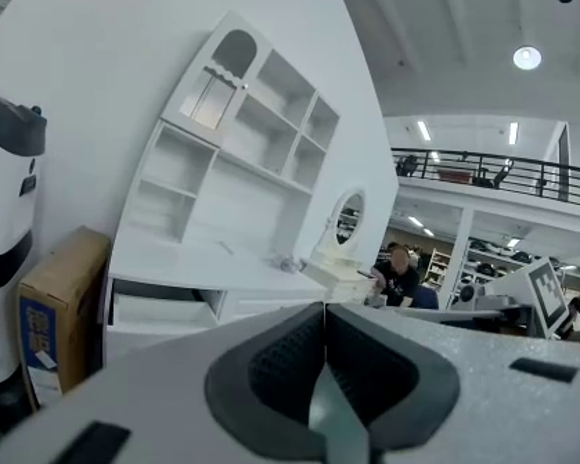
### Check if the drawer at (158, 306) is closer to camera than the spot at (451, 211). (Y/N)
Y.

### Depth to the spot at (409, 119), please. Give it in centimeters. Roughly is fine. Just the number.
486

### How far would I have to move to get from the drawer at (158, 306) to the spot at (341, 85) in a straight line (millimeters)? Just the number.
2045

